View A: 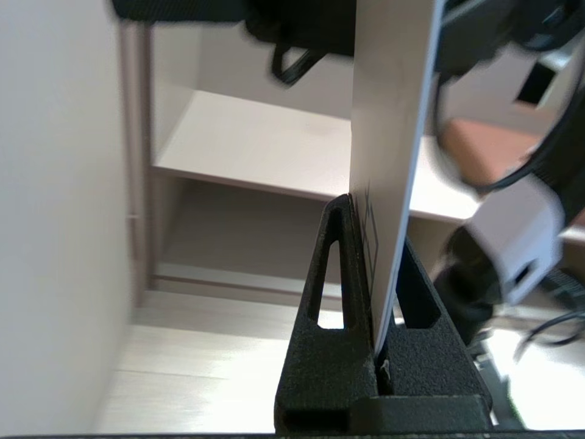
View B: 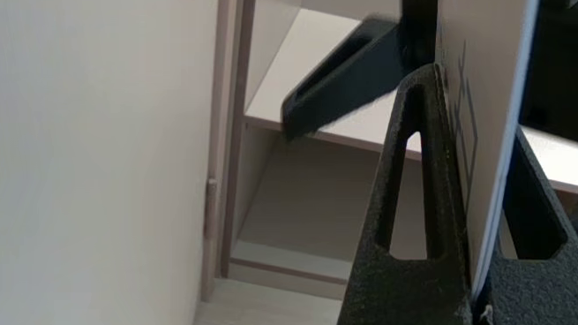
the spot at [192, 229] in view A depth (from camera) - 1.209 m
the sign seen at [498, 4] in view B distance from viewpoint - 0.074 m
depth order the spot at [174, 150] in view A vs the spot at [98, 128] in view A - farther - The spot at [174, 150] in view A
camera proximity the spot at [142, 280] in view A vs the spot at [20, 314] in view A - The spot at [20, 314] in view A
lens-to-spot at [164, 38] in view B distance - 0.619 m
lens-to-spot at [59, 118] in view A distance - 0.507 m
